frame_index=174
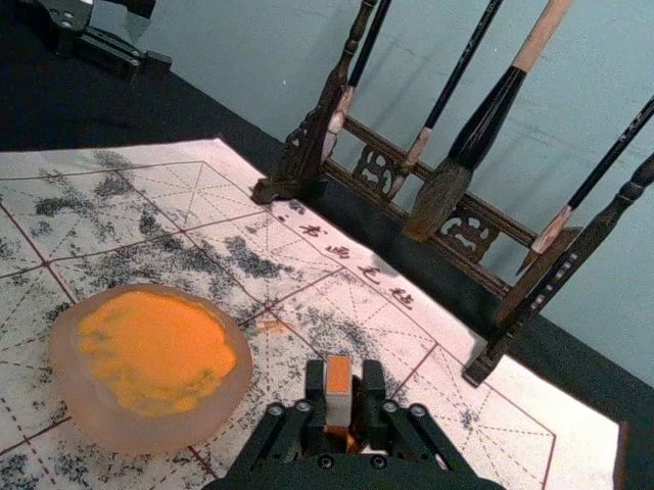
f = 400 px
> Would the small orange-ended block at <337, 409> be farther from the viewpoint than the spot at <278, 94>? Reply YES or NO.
NO
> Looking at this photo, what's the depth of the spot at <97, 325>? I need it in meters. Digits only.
0.206
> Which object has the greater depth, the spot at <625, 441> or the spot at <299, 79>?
spot at <299, 79>
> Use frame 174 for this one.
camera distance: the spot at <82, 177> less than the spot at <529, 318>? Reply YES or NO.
NO
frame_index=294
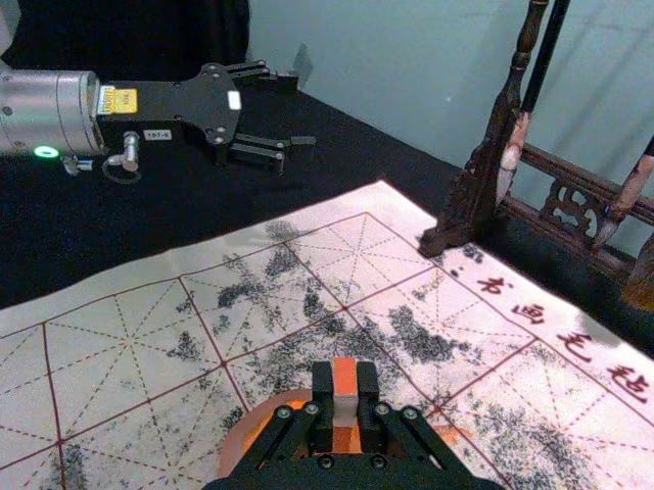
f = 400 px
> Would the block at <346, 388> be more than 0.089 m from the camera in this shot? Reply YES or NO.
YES
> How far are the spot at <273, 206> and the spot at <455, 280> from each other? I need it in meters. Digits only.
0.197
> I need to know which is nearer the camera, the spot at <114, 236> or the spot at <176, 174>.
spot at <114, 236>
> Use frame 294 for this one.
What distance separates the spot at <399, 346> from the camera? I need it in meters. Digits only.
0.281
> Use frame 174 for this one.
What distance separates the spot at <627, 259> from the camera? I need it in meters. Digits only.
0.379
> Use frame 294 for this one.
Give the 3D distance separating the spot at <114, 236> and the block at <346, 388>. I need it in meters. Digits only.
0.305
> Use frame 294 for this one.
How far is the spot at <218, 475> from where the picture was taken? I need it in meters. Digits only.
0.212
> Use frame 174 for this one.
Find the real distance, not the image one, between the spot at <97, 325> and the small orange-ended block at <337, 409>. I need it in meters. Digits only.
0.137
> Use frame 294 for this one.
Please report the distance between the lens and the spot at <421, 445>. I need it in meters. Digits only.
0.133
